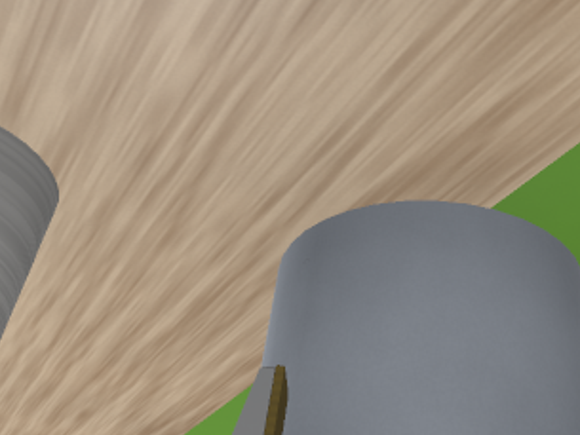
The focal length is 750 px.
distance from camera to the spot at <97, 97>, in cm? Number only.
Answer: 16.0
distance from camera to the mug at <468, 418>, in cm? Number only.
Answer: 14.4
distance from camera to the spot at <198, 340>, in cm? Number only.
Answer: 24.9
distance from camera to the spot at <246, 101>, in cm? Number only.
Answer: 15.5
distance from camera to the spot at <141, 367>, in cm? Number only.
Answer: 27.2
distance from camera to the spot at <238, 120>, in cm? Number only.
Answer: 16.0
